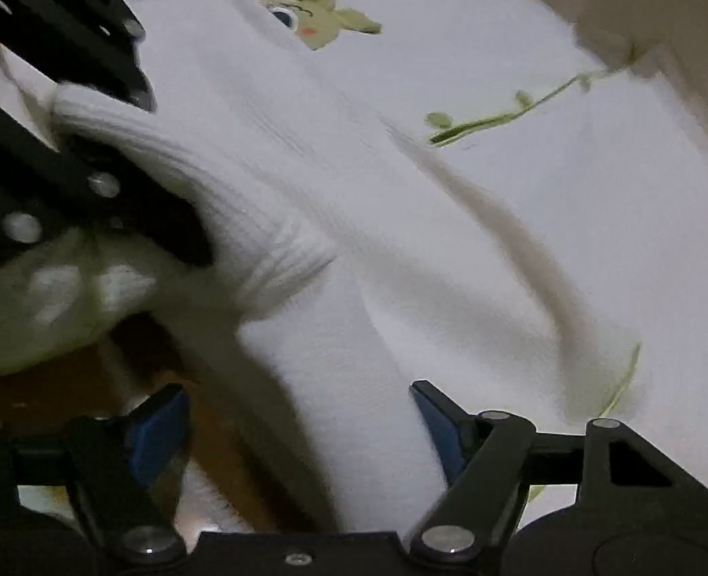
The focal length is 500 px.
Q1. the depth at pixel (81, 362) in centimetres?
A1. 15.2 cm

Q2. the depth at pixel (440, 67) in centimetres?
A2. 34.7 cm

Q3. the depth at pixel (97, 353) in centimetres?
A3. 15.6 cm

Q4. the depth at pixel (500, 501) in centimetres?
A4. 6.6 cm

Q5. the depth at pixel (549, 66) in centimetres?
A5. 41.7 cm

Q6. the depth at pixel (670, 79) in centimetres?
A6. 44.7 cm

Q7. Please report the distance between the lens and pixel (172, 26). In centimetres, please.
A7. 29.7 cm

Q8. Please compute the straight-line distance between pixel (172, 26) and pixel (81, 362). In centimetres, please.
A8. 25.5 cm

